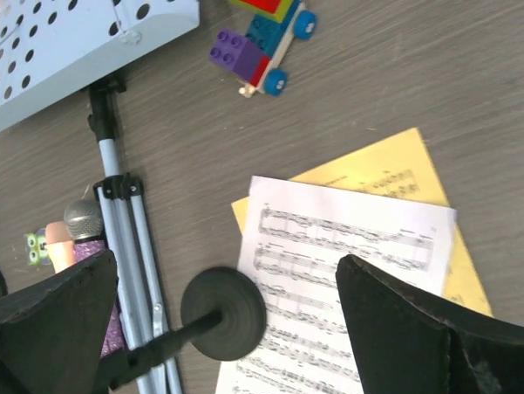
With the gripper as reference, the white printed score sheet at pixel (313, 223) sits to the right.
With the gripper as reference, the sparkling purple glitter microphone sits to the left.
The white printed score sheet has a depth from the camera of 40.2 cm.
